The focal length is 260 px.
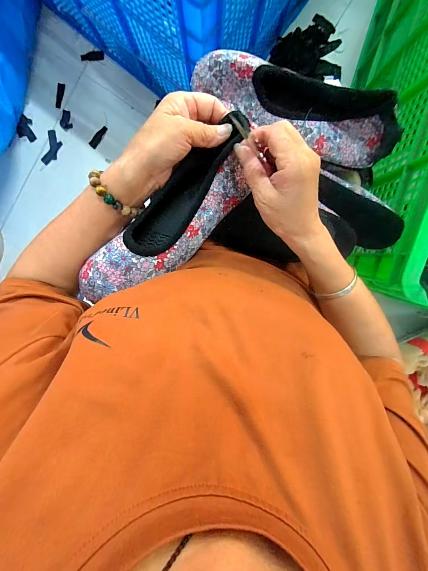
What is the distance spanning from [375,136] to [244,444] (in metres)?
0.38

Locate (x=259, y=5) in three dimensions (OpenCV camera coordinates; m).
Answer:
(0.101, -0.622, 0.568)

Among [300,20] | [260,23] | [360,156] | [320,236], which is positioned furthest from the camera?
[300,20]

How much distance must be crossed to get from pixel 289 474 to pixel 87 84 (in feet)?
3.62

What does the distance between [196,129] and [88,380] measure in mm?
226

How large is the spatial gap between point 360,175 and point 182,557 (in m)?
0.52

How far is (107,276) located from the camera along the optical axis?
0.878 feet

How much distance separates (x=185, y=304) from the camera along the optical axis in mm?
220

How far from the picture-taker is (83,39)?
793 millimetres

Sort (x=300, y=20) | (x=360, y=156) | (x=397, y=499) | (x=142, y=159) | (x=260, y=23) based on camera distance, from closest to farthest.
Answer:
(x=397, y=499), (x=142, y=159), (x=360, y=156), (x=260, y=23), (x=300, y=20)

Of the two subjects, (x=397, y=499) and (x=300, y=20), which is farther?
(x=300, y=20)

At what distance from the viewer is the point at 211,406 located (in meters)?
0.18

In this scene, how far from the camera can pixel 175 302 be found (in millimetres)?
218

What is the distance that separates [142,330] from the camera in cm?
19.8

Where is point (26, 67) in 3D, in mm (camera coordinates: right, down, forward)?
(-578, -671, 785)

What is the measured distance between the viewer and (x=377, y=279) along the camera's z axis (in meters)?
0.44

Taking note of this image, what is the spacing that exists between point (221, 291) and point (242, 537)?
0.17 metres

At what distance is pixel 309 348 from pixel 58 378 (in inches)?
7.62

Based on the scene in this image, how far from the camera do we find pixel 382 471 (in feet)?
0.61

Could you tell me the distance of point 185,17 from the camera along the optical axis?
1.481ft

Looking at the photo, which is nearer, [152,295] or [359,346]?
[152,295]

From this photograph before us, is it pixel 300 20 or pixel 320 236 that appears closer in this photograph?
pixel 320 236

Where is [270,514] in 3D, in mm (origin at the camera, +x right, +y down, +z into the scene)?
(32, 128, 143)
